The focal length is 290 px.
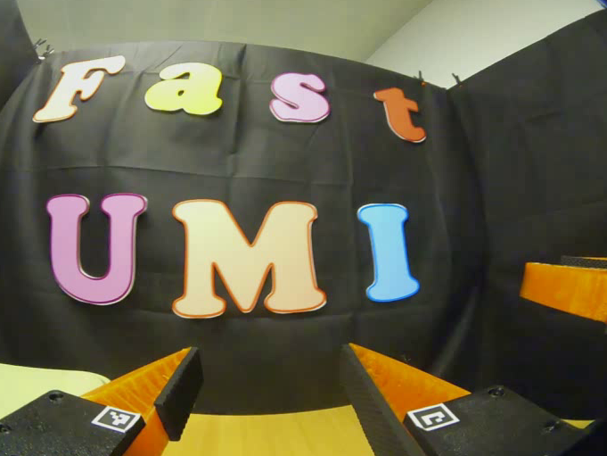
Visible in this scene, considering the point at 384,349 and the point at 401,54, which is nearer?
the point at 384,349

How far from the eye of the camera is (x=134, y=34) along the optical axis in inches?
58.02

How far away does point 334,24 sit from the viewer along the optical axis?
1.700 metres

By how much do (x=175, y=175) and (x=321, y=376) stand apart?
67.9cm

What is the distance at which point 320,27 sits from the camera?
173.2 centimetres

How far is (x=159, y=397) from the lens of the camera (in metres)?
0.083

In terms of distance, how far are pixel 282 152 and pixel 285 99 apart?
226 millimetres

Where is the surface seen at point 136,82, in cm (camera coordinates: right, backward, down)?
(-50.4, -66.2, -51.3)

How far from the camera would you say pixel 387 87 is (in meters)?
0.921

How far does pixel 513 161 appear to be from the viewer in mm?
772

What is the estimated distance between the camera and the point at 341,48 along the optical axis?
198.9 cm

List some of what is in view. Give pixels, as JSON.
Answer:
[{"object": "pale green garbage bin", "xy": [3, 388]}]

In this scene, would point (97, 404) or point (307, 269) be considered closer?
point (97, 404)

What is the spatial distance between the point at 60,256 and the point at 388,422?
2.505 feet

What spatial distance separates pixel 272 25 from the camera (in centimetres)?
170.2

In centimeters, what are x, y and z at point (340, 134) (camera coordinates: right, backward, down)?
(11.6, -80.3, -31.4)

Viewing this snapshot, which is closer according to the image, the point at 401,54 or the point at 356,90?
the point at 356,90

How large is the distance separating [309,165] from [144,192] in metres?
0.434
